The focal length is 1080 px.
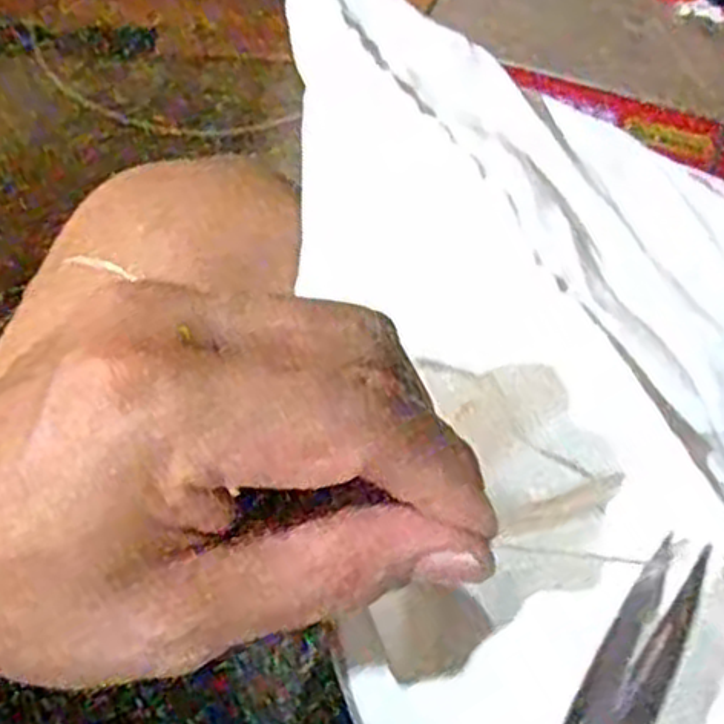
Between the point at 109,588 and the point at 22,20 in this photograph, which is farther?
the point at 22,20

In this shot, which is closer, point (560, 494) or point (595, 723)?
point (595, 723)

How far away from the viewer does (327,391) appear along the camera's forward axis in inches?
7.75

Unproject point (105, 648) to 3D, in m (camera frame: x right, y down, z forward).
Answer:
(-0.050, 0.056, 0.213)

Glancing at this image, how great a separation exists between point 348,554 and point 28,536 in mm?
60

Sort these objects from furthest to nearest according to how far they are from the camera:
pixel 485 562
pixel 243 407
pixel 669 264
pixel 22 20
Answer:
pixel 22 20, pixel 669 264, pixel 485 562, pixel 243 407

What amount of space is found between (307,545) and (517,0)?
0.571m

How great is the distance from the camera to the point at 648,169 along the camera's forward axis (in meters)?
0.302

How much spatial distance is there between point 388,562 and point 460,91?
155 millimetres

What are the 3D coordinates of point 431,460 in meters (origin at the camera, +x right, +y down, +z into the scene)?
(0.013, 0.019, 0.207)

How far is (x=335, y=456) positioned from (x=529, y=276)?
102 mm

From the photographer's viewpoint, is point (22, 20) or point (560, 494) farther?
point (22, 20)

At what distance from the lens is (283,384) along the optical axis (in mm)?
195

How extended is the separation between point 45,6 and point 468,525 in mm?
1146

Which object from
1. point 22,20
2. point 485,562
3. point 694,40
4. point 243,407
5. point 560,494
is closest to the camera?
point 243,407

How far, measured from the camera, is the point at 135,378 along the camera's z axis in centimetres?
19.3

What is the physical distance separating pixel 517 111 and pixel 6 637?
7.69 inches

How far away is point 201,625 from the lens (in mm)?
214

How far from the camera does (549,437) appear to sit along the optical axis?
0.259 m

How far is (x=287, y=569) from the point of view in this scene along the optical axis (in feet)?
0.702

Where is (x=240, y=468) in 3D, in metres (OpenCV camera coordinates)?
(-0.022, 0.019, 0.194)

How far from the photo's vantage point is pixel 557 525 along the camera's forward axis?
0.250 m

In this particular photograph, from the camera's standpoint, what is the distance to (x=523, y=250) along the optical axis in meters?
0.280
